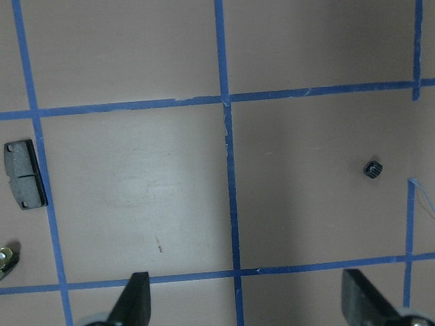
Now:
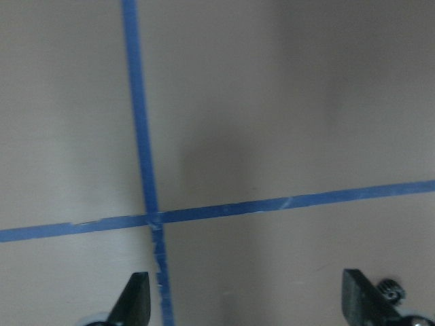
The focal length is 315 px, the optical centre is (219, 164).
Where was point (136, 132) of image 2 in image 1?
[219, 42]
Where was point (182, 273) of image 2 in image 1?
[240, 137]
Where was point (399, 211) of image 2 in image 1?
[380, 101]
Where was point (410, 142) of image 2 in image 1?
[386, 55]
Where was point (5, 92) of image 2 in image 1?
[146, 15]
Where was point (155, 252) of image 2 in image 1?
[224, 121]
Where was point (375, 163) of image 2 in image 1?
[364, 68]
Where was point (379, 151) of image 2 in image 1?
[366, 60]
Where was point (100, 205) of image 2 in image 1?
[194, 88]
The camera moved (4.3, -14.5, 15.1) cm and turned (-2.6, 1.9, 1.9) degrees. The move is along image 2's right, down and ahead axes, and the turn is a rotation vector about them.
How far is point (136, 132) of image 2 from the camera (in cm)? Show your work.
Same point in image 1: (219, 42)
Lens distortion: small
Without the rotation = (219, 42) rotated by (2.6, -1.9, -1.9) degrees = (204, 25)
Disparity in y = 25 - 132 = -107 px
Pixels from centre = 25 - 164 = -139 px
Depth = (focal length · move down - pixels from centre · move ahead) / disparity = (315 · (-14.5) - (-139) · 15.1) / (-107) = (-4567.5 - (-2098.9)) / (-107) = -2468.6 / (-107) = 23.1 cm
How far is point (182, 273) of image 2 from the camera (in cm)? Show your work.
Same point in image 1: (240, 137)
Lens distortion: small
Without the rotation = (240, 137) rotated by (2.6, -1.9, -1.9) degrees = (228, 122)
Disparity in y = 122 - 273 = -151 px
Pixels from centre = 122 - 164 = -42 px
Depth = (focal length · move down - pixels from centre · move ahead) / disparity = (315 · (-14.5) - (-42) · 15.1) / (-151) = (-4567.5 - (-634.2)) / (-151) = -3933.3 / (-151) = 26.0 cm
